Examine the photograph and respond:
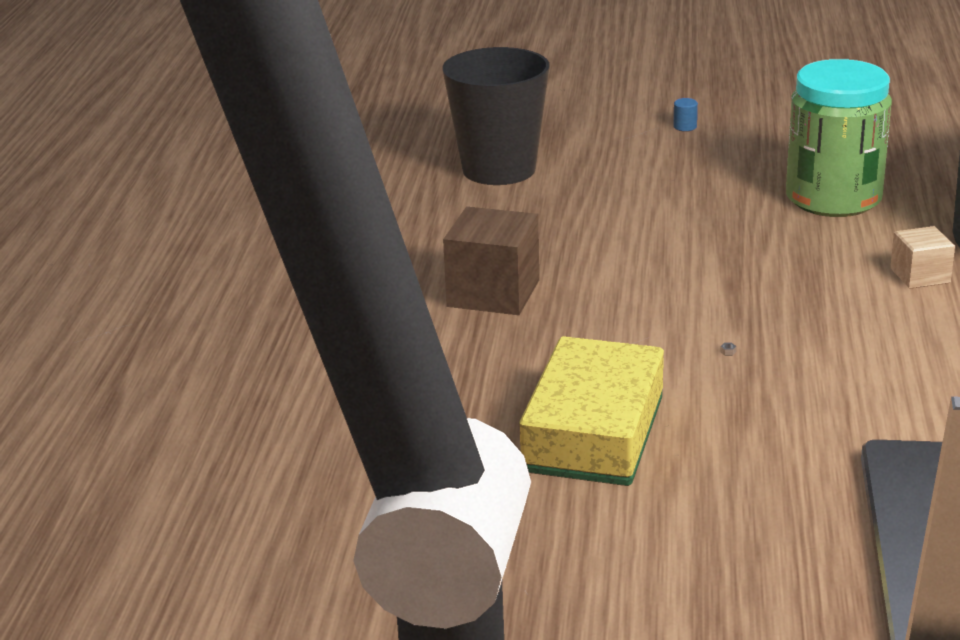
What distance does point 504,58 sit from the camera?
56.07 inches

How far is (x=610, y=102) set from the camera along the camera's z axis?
5.110 ft

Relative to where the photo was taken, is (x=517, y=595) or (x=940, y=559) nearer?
(x=940, y=559)

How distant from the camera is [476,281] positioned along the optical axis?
47.40 inches

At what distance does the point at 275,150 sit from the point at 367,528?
0.158m

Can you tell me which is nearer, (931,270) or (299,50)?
(299,50)

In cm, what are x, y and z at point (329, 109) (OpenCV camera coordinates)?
(-5.3, -7.4, 58.2)

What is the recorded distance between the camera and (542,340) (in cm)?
117.5

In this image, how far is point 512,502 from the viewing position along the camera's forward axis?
26.37 inches

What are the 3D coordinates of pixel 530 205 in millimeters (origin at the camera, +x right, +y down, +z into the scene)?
(42, -95, 1368)

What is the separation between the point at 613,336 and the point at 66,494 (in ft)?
1.297

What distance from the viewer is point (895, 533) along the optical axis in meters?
0.946

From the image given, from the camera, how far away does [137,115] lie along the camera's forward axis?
5.152 feet

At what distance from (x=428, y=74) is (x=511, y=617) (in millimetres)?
836

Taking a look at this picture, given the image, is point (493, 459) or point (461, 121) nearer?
point (493, 459)

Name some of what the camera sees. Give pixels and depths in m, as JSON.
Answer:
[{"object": "cube", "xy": [491, 260], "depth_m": 1.191}, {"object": "cup", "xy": [497, 111], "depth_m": 1.361}]

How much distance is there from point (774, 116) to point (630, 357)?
0.516 metres

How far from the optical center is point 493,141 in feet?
4.522
